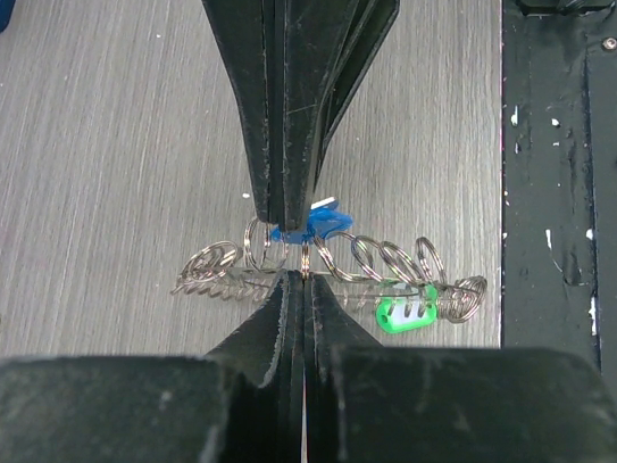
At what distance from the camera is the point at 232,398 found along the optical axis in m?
0.037

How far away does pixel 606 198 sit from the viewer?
30.8 cm

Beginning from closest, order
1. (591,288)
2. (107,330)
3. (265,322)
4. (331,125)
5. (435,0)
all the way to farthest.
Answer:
(265,322), (331,125), (591,288), (107,330), (435,0)

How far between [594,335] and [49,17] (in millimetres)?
522

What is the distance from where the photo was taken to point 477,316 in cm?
30.4

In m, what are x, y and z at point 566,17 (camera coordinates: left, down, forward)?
(-0.202, -0.167, 0.342)

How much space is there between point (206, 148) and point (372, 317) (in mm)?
186

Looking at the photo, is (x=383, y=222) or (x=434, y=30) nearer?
(x=383, y=222)

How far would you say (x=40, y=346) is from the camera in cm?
34.3

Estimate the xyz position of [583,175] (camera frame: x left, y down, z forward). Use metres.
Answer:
(-0.198, -0.040, 0.316)

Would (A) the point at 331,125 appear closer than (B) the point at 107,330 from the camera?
Yes

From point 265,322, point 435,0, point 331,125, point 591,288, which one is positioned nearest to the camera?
point 265,322

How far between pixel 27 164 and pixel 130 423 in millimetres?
422

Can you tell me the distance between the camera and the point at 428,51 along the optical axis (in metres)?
0.352

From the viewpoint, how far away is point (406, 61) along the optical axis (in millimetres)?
353

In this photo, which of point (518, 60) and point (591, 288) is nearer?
point (591, 288)

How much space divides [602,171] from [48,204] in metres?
0.429

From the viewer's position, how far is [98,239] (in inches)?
14.00

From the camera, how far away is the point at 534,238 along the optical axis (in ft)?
1.019

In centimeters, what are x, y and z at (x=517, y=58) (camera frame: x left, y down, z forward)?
(-16.3, -13.4, 34.1)

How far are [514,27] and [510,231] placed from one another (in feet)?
0.544

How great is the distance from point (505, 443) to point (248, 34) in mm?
89

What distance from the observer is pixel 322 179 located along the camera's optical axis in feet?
1.118
